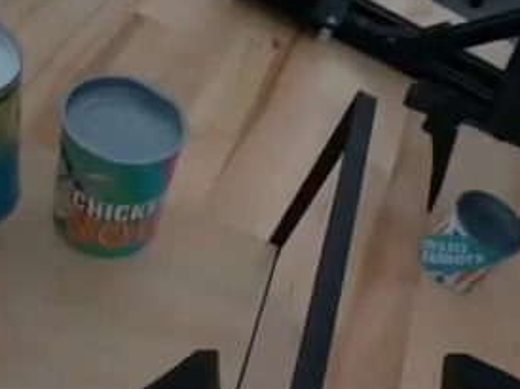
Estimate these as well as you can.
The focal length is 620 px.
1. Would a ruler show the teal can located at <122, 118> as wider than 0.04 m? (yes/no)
Yes
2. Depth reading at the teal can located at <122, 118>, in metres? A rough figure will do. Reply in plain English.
0.32 m.
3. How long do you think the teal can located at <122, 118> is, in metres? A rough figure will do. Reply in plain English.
It's 0.10 m long.
